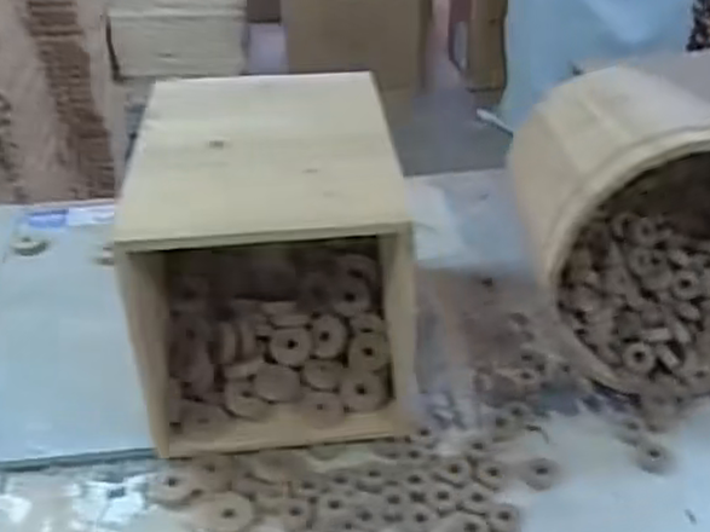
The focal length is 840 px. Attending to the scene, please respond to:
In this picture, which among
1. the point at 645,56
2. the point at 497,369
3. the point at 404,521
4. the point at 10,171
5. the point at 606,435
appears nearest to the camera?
the point at 404,521

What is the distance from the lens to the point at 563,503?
0.600 m

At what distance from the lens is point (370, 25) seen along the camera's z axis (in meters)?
2.208

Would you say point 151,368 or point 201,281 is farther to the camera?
point 201,281

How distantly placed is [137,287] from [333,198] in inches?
5.82

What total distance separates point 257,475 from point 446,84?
6.588 ft

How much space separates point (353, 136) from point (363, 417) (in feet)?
0.736

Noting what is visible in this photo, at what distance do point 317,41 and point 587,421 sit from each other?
67.82 inches

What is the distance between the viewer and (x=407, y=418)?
26.38 inches

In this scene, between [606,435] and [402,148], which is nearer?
[606,435]

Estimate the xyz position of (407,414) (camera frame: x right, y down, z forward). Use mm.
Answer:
(42, 120, 673)

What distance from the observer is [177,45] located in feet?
8.138

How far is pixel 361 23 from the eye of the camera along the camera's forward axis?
2.174 metres

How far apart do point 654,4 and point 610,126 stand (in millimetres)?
1683

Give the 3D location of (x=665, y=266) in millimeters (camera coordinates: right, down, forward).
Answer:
(265, 1, 704)

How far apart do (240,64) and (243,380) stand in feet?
6.519

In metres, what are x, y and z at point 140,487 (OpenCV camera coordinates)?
(-0.161, 0.167, 0.633)

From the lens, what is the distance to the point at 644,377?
2.243 feet

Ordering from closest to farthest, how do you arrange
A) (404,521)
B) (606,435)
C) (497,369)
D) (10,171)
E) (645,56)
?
1. (404,521)
2. (606,435)
3. (497,369)
4. (10,171)
5. (645,56)

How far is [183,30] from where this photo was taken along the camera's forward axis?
247.6 cm

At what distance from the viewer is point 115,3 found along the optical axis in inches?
96.98

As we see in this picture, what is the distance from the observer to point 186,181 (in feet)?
1.921

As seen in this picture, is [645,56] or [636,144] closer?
[636,144]
